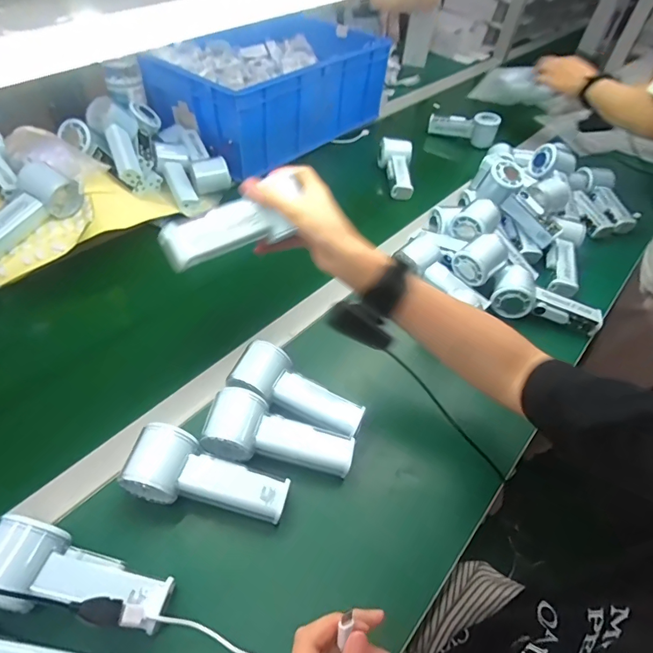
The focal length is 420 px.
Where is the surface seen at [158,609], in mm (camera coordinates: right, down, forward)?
(-133, 223, 334)

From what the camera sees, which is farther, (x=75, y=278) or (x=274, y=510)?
(x=75, y=278)

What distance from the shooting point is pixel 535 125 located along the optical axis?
118.5 centimetres

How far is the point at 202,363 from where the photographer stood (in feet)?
2.064

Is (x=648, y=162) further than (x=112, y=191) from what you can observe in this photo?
Yes

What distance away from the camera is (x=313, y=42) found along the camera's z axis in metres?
1.057

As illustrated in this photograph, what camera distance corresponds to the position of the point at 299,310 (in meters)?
0.570

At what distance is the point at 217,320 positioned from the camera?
0.627 m

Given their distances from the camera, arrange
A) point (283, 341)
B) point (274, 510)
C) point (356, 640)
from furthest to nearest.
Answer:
point (283, 341) → point (274, 510) → point (356, 640)

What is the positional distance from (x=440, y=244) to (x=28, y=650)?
633mm

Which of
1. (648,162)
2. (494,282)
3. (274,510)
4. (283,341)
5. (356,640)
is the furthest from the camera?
(648,162)

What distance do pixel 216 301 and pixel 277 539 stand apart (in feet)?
1.112

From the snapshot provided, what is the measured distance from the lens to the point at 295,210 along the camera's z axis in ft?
1.353

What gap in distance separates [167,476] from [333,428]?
0.557 feet

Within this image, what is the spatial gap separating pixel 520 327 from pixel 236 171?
579mm

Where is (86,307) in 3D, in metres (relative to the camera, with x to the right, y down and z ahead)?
(-0.332, -0.026, 0.584)

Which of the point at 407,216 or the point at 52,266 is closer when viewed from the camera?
the point at 52,266

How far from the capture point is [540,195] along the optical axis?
2.259 feet

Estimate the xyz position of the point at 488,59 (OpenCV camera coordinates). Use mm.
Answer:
(588, -967, 1530)

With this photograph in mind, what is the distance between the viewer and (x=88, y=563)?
1.124ft

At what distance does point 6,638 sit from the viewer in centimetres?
30.8

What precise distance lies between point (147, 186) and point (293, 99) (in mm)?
316

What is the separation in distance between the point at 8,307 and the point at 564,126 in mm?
1268
